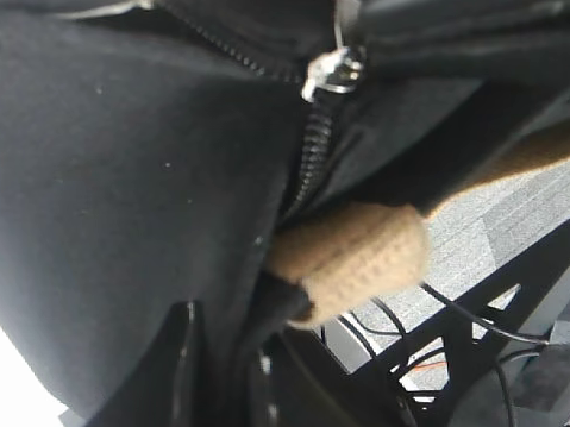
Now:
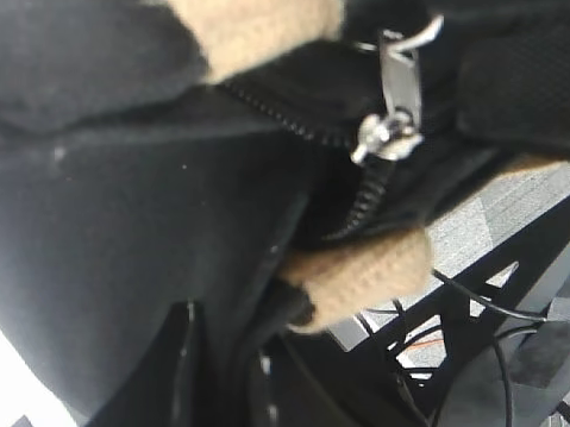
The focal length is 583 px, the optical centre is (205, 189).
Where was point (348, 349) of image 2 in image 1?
[350, 371]
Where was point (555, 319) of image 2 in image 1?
[557, 342]
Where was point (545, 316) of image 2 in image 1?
[547, 340]
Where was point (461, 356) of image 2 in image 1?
[463, 379]
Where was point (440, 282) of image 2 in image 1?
[442, 304]
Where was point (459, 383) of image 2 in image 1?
[463, 407]
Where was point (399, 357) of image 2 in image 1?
[402, 380]
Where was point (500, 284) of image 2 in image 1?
[502, 307]
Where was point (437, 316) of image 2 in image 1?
[440, 339]
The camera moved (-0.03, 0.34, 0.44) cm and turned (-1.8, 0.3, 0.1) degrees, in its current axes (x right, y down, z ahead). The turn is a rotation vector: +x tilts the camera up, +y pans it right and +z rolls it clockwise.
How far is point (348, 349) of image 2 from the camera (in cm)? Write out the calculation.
Match in image 1: (350, 371)
Lens distortion: small
With the camera's turn undone = (350, 371) rotated by (1.8, -0.3, -0.1) degrees = (346, 351)
Disparity in x = 346 - 348 = -2 px, too small to triangulate
Depth by eye: about 59.3 cm
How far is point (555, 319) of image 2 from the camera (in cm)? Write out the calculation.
Match in image 1: (557, 342)
Lens distortion: small
With the camera's turn undone = (557, 342) rotated by (1.8, -0.3, -0.1) degrees = (550, 322)
Disparity in x = 550 - 555 = -5 px, too small to triangulate
Depth by eye: about 47.0 cm
